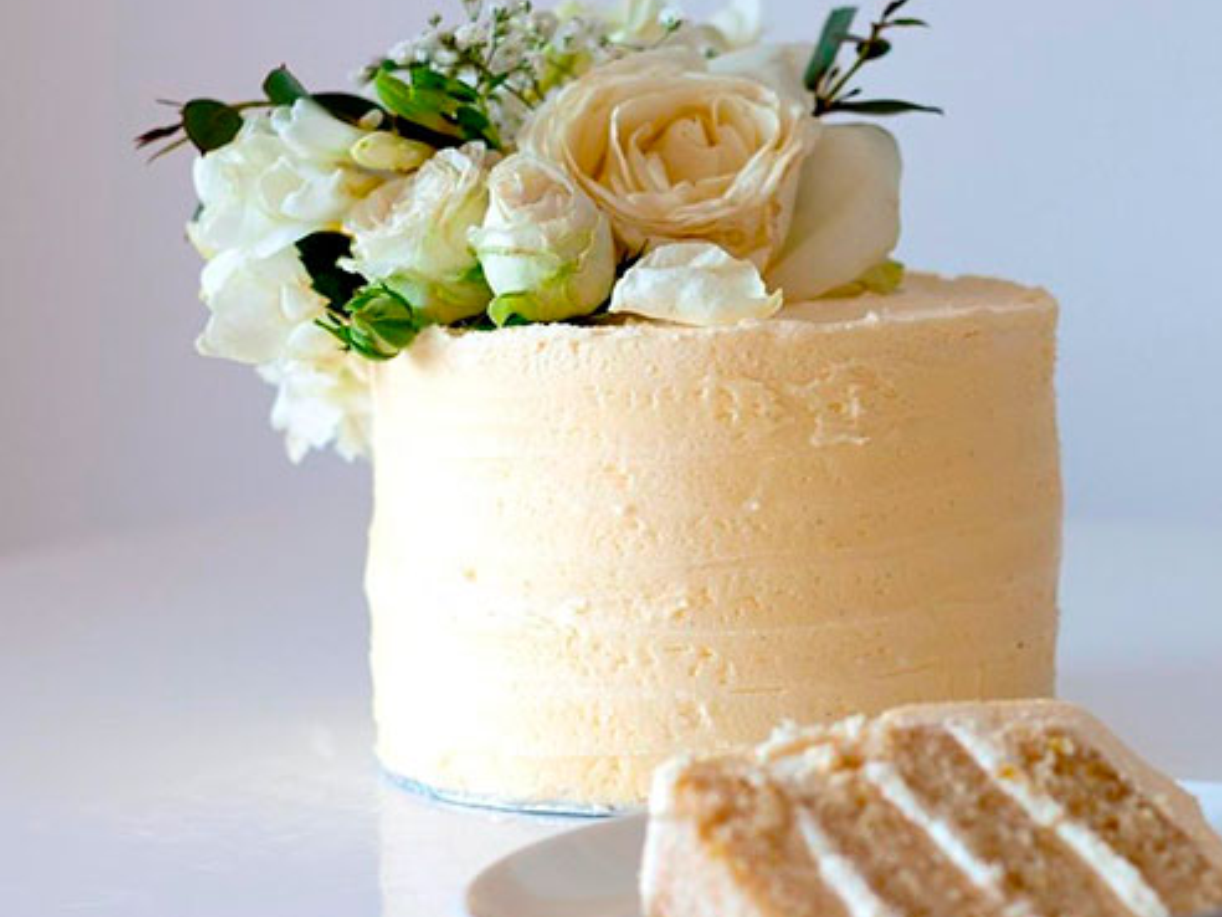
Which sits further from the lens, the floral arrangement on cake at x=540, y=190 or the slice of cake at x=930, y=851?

The farther one is the floral arrangement on cake.

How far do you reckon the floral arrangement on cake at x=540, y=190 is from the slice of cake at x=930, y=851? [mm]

It's about 221 mm.

